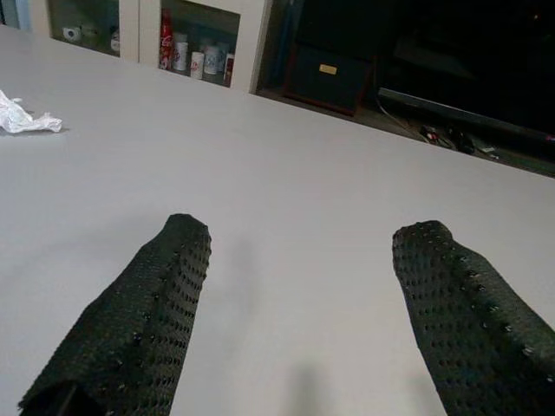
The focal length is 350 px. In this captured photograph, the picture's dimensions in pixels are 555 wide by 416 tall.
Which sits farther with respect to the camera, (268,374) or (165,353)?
(268,374)

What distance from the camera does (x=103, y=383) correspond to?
51 millimetres

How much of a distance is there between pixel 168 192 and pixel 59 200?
3.16 inches

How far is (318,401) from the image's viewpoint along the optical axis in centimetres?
17.3

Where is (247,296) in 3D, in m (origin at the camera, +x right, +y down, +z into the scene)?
(-0.019, 0.057, 0.220)

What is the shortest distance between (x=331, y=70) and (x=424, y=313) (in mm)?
1019

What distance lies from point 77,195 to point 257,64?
849 mm

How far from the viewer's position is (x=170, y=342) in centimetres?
7.0

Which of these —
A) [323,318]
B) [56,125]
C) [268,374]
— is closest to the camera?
[268,374]

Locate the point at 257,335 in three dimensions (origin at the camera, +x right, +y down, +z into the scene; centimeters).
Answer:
(-1.1, 7.4, 19.7)

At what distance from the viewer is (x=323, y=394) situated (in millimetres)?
176

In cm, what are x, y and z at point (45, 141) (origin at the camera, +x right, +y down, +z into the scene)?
(-21.9, -6.0, 32.9)

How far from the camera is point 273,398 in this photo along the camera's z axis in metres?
0.17

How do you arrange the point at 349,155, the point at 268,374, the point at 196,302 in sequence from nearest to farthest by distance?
the point at 196,302
the point at 268,374
the point at 349,155

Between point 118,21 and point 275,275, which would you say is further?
point 118,21

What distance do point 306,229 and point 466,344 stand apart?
23.2 centimetres

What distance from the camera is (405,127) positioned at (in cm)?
109.3

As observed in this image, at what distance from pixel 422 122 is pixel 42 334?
120.9cm

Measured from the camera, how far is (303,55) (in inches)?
39.50

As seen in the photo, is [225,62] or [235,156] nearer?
[235,156]

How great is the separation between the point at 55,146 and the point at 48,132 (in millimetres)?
35

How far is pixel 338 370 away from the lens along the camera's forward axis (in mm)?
190

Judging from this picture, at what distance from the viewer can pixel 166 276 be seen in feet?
0.22
